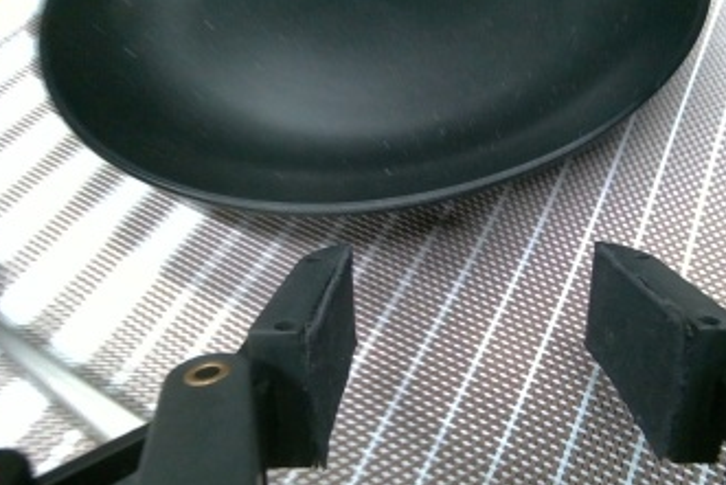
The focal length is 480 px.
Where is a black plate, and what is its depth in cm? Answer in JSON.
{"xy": [341, 95], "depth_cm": 15.4}
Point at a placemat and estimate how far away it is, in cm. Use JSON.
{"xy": [485, 420], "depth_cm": 10.7}
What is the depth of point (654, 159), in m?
0.141
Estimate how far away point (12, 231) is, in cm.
14.1
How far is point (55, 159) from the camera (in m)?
0.155
